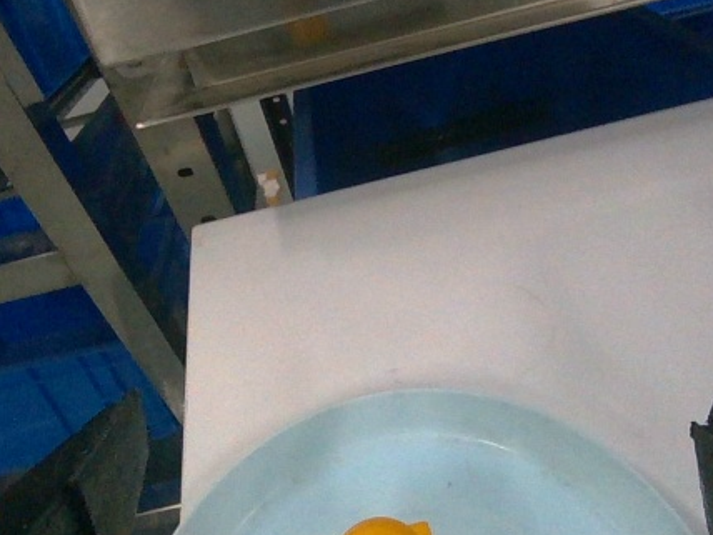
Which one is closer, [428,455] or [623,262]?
[428,455]

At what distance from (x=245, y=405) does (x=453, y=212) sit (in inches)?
5.88

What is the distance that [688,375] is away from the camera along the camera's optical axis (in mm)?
264

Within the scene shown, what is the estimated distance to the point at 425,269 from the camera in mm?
331

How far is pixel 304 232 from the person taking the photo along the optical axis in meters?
0.367

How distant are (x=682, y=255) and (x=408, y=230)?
0.431ft

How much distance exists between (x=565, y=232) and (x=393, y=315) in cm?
9.7

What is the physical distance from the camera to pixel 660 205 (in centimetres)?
33.4

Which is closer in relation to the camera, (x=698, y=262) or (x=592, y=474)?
(x=592, y=474)

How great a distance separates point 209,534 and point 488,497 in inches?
3.95

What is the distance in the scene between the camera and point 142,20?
0.282m

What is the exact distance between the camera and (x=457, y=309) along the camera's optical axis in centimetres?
30.9

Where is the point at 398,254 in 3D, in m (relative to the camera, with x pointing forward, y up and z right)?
(0.342, 0.007, 0.021)

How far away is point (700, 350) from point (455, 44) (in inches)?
7.01

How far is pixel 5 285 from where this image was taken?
528mm

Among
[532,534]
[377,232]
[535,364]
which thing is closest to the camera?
[532,534]

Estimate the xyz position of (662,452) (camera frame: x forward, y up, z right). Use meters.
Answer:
(0.243, -0.068, 0.111)

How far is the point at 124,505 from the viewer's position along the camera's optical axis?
9.1 cm

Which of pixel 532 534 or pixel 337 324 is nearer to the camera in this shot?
pixel 532 534

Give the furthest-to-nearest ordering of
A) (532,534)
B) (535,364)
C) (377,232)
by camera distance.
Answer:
(377,232), (535,364), (532,534)

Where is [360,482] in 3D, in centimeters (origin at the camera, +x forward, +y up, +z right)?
(25.0, -8.1, 0.1)

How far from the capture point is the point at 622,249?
0.318 metres

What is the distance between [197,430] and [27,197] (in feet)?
0.854
